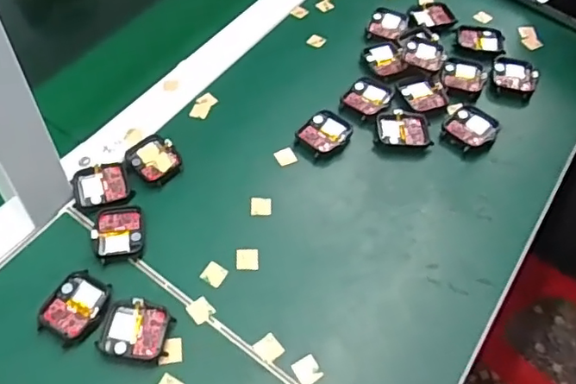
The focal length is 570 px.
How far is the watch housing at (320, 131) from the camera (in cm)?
48.9
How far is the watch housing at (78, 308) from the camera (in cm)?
39.0
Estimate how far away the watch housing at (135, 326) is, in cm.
37.7
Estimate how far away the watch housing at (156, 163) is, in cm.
47.4
